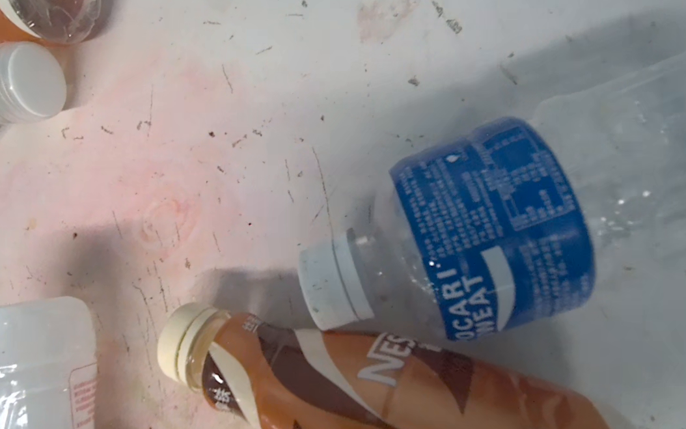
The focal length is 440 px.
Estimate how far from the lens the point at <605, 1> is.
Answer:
Depth: 0.209 metres.
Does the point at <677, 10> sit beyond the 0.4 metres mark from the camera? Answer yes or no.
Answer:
no
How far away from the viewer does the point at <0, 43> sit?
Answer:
0.220 metres, roughly.
